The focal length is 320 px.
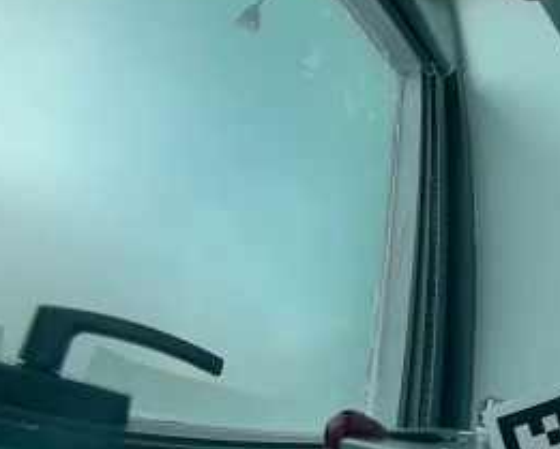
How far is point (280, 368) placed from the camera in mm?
312

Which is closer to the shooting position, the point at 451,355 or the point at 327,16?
the point at 451,355

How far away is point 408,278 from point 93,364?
41.2cm

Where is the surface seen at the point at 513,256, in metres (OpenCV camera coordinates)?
(0.360, 0.034, 0.424)

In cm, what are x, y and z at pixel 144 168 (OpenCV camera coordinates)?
(-11.4, -5.0, 27.9)

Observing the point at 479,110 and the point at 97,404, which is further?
the point at 479,110

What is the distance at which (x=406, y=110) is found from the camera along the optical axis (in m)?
0.649

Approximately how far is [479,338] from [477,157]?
0.355 metres

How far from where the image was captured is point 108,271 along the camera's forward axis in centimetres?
23.7

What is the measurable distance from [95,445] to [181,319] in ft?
0.422

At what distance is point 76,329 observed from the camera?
0.180m

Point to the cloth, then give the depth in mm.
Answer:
[346,430], 213 mm

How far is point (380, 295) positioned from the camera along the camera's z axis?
0.463 m

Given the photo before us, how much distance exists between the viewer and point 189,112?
0.323 meters

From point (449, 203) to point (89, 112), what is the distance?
506 mm

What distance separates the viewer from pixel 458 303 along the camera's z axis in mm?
418

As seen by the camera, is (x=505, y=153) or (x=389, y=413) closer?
(x=389, y=413)

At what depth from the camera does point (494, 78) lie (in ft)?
2.077
